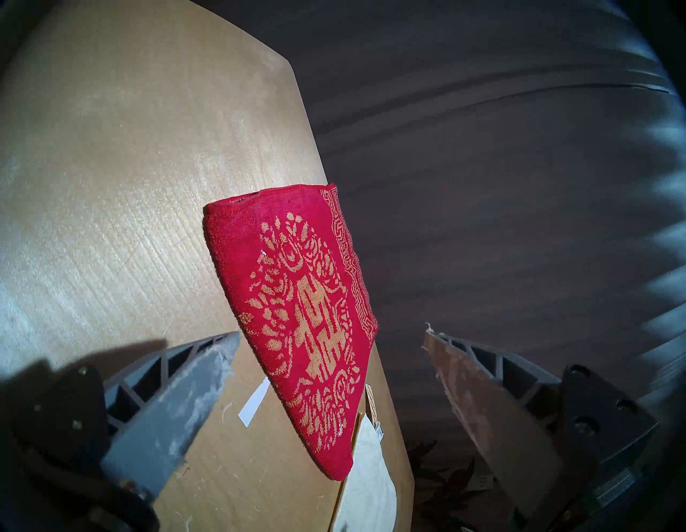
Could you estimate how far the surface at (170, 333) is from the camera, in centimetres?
Depth: 14.5 centimetres.
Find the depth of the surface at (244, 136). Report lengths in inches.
Roughly 9.9 inches from the viewpoint.
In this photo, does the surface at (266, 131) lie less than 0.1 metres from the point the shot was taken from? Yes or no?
No.
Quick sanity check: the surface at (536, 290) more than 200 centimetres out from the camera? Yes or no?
No.
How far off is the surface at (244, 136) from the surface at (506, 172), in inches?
Just about 36.9 inches.
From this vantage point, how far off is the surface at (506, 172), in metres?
Its depth is about 0.856 metres.
